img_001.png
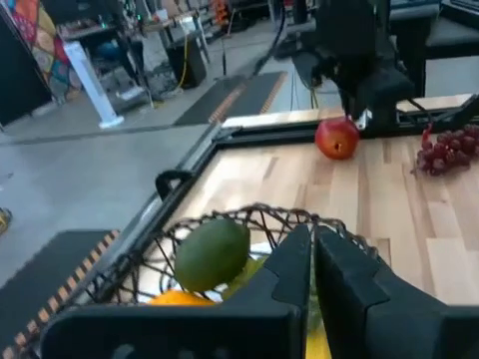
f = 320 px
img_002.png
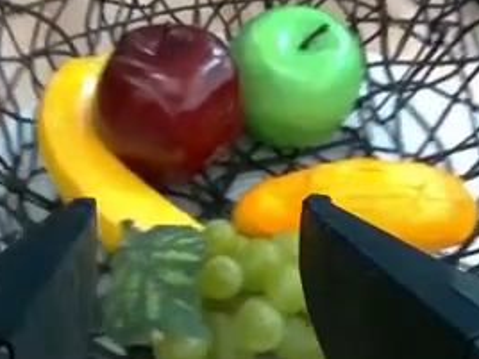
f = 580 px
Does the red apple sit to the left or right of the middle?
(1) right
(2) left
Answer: (2)
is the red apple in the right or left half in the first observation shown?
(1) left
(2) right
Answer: (2)
